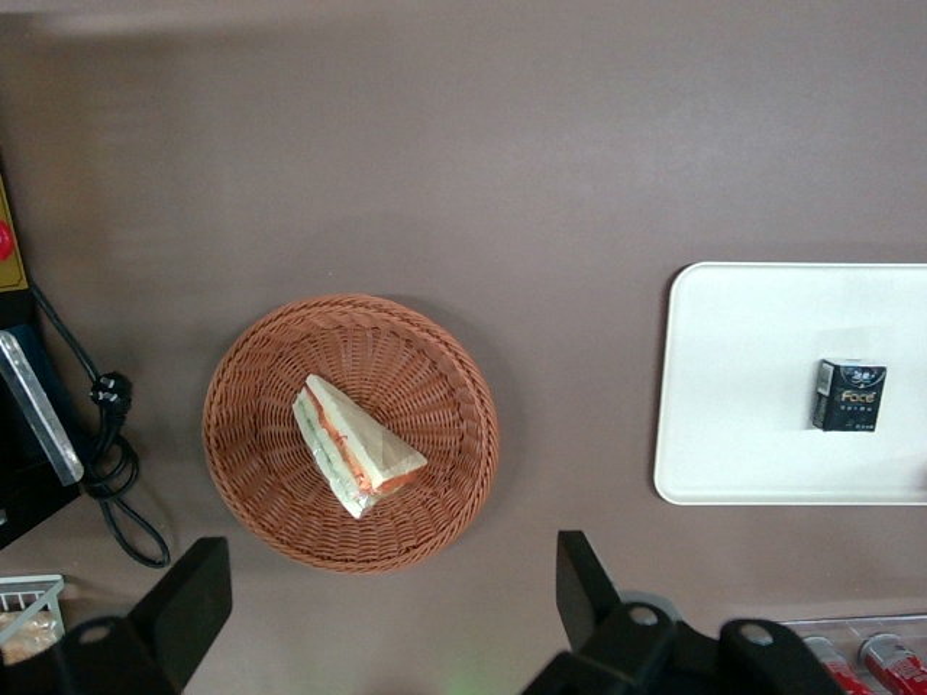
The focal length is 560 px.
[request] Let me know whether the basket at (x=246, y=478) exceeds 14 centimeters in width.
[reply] Yes.
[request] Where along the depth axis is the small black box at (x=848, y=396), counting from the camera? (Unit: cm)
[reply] 56.5 centimeters.
